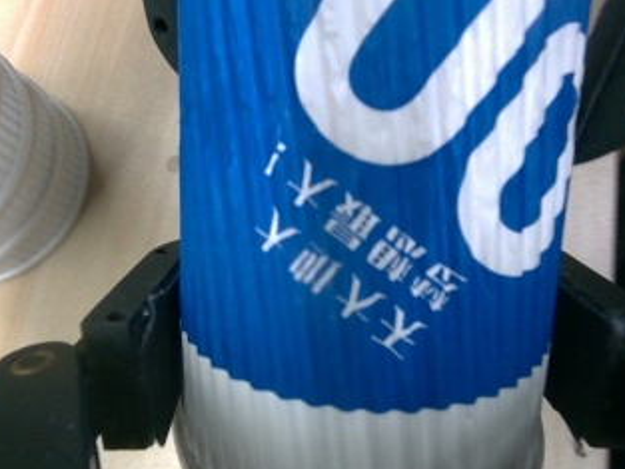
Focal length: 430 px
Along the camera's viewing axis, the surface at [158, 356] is 2.6 in out.
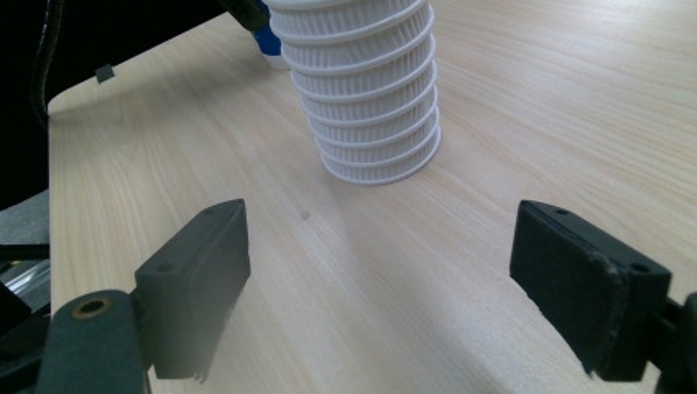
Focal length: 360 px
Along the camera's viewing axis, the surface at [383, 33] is 5.9 in out.
